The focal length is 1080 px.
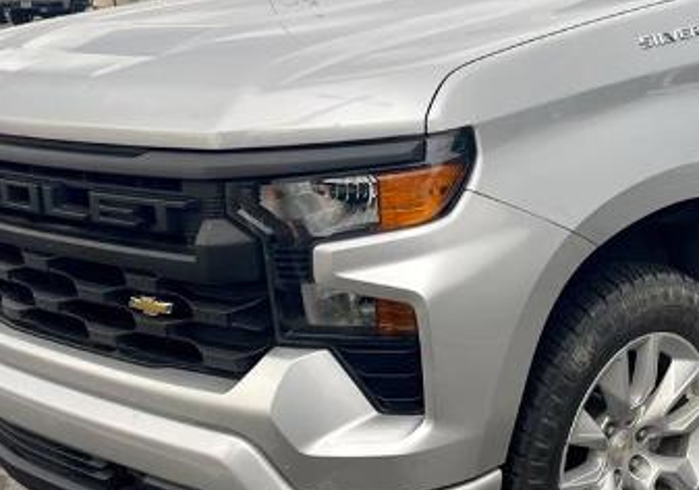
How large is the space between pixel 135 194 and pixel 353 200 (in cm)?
42

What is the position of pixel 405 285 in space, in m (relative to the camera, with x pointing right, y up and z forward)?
(0.10, -0.07, 1.84)

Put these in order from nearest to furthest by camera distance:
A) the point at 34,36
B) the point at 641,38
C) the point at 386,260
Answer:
the point at 386,260
the point at 641,38
the point at 34,36

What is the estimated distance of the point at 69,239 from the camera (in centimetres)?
215

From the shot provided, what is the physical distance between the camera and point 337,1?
9.31 ft

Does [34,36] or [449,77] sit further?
[34,36]

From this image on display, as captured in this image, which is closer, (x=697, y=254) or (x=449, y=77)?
(x=449, y=77)

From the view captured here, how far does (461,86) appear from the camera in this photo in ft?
6.29

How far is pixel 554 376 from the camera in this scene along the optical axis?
2.07 meters

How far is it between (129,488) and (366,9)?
1.22m

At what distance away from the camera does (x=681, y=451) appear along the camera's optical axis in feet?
8.04

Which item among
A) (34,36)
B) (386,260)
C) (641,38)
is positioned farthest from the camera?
(34,36)

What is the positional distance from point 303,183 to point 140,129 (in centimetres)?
33

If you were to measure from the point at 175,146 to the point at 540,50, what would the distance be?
72 cm

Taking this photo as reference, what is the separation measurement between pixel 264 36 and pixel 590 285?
0.87 meters

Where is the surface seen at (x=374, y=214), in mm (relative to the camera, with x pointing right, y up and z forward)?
(44, 53, 1888)

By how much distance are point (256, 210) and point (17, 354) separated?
74 centimetres

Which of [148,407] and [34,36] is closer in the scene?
[148,407]

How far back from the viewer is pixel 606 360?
2.16 m

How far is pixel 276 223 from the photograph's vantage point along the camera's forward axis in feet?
6.30

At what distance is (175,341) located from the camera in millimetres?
2083

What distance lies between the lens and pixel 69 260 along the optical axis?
222 centimetres

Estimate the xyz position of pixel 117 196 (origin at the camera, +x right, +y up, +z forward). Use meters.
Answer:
(-0.43, 0.09, 2.05)
